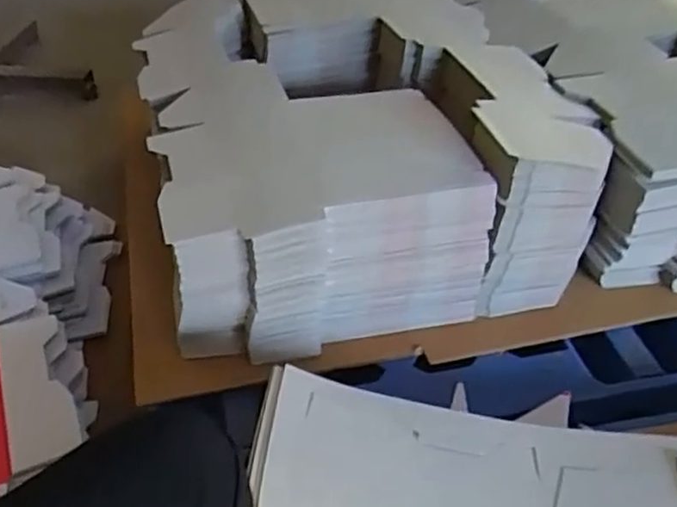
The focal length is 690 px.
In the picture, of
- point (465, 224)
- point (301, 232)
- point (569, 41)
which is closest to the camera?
point (301, 232)

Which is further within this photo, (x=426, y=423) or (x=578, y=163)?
(x=578, y=163)

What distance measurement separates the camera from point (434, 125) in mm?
893

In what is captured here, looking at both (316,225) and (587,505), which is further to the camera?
(316,225)

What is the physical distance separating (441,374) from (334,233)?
0.770 feet

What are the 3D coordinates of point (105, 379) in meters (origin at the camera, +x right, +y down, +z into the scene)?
(-0.357, 0.192, 1.036)

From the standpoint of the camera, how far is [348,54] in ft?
3.665

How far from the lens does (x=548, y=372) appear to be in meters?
0.852

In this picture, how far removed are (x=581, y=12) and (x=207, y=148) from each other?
761mm

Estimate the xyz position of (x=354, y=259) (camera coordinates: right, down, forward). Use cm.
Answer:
(1.7, 0.7, 79.3)

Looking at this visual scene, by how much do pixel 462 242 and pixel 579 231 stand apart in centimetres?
13.9

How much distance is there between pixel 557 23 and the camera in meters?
1.257

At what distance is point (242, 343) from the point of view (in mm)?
830

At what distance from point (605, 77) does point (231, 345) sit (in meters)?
0.612

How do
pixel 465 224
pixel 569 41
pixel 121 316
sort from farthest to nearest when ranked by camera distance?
pixel 569 41 → pixel 121 316 → pixel 465 224

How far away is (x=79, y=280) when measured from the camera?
107.7cm

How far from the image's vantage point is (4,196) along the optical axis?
1.145 metres

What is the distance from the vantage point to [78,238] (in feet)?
3.952

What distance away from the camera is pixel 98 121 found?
5.057ft

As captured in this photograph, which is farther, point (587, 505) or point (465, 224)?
point (465, 224)

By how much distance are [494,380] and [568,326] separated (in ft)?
0.467

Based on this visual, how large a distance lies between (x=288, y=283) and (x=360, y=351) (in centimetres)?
15.5

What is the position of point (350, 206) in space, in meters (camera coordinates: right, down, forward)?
(0.012, -0.052, 0.753)
